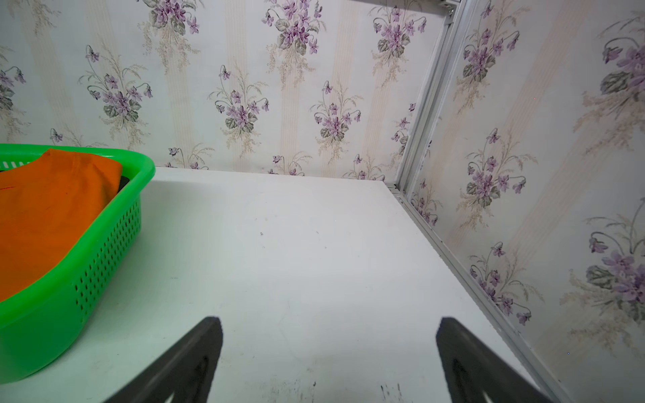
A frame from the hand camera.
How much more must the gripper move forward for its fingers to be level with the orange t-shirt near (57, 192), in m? 0.176 m
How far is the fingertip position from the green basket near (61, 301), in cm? 22.9 cm
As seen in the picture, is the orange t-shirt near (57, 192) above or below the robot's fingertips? above
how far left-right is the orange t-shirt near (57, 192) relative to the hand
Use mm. left by 317 mm
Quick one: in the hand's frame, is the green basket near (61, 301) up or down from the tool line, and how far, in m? down by 0.060 m
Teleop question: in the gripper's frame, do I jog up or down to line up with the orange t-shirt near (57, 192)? down
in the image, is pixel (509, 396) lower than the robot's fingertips yes
